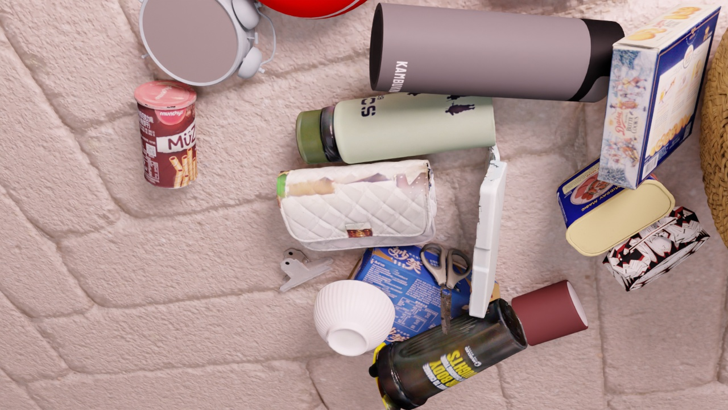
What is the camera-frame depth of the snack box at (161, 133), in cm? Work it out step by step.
Edges: (166, 80), (167, 188)
Real span parallel to the image plane ≈ 13.8 cm
Span in the image = √((167 − 166)² + (188 − 80)²) = 108 px
Focal length ≈ 520 px
Depth = focal length × real span ÷ span in the image = 520 × 13.8 ÷ 108 = 66.4 cm
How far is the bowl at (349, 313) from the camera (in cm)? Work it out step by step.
Edges: (313, 316), (395, 316)
Real span parallel to the image plane ≈ 11.4 cm
Span in the image = 395 − 313 = 82 px
Depth = focal length × real span ÷ span in the image = 520 × 11.4 ÷ 82 = 72.3 cm
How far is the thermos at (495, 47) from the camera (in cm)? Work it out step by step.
Edges: (370, 45), (611, 64)
Real span parallel to the image plane ≈ 24.2 cm
Span in the image = √((611 − 370)² + (64 − 45)²) = 242 px
Depth = focal length × real span ÷ span in the image = 520 × 24.2 ÷ 242 = 52.0 cm
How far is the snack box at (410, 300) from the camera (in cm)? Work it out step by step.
Edges: (349, 278), (471, 278)
Real span parallel to the image plane ≈ 18.3 cm
Span in the image = 471 − 349 = 122 px
Depth = focal length × real span ÷ span in the image = 520 × 18.3 ÷ 122 = 78.0 cm
